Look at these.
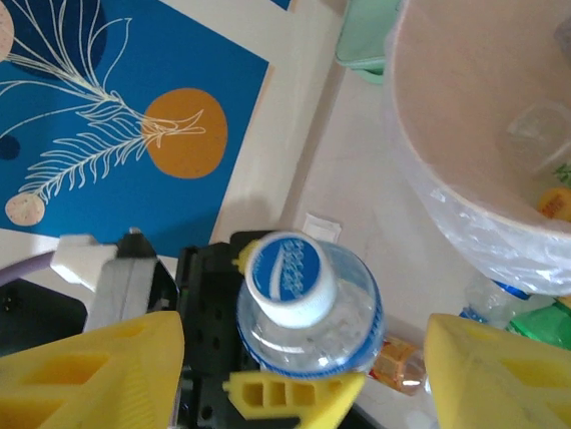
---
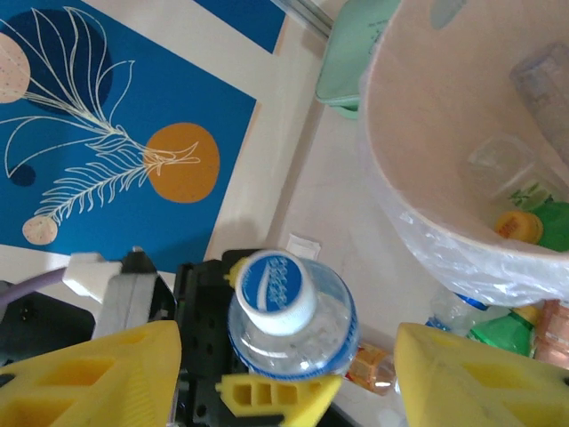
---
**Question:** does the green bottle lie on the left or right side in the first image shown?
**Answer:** right

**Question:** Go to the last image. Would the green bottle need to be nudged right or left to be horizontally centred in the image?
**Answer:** left

